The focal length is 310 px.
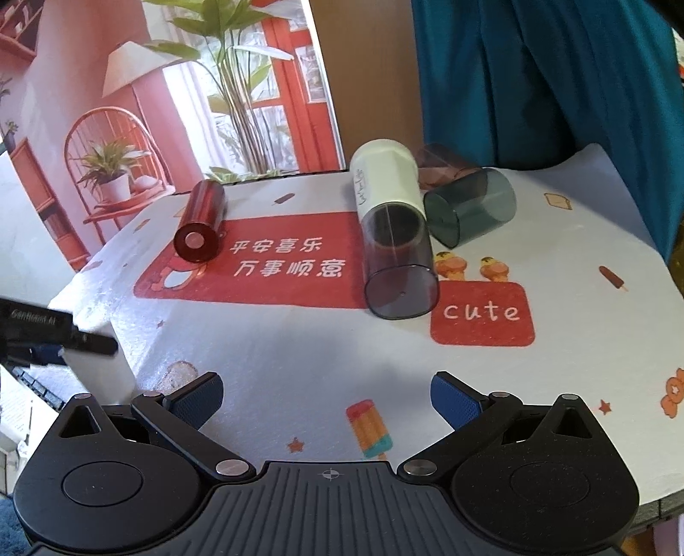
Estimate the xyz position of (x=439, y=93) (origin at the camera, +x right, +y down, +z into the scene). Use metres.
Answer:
(0.171, -0.313, 0.392)

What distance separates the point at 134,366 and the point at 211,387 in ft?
0.789

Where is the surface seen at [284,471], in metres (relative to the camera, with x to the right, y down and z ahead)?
(-0.009, 0.035, 0.057)

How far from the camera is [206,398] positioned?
11.4 cm

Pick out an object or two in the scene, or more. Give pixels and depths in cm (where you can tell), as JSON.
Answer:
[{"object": "white-and-smoky clear bottle", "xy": [393, 231]}, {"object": "red tumbler", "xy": [201, 223], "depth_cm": 37.7}, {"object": "printed tablecloth", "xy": [299, 351], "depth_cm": 26.9}, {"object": "brownish cup", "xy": [436, 165], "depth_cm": 36.5}, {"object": "dark green cup", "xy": [470, 208], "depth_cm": 29.5}]

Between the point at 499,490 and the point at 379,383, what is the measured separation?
189mm

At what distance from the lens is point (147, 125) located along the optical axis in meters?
0.685

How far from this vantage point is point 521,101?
335 millimetres

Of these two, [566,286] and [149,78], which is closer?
[566,286]

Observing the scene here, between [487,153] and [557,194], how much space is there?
0.143 m

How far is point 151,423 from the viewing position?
71 millimetres

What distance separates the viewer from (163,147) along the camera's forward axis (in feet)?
2.424

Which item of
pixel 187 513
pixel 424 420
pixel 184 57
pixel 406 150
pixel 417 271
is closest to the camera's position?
pixel 187 513

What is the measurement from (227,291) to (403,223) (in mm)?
206

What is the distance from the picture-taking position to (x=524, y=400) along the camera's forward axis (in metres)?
0.190

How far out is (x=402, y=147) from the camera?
36.1cm

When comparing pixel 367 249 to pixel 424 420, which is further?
pixel 367 249

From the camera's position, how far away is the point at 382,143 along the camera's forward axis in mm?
359
